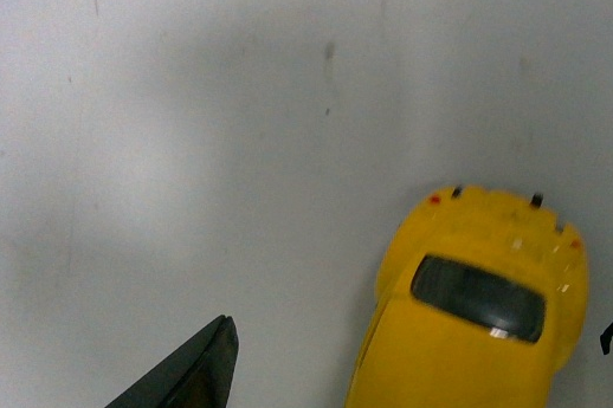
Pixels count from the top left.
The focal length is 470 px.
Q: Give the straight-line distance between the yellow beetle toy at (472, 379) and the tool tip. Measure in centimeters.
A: 2.1 centimeters
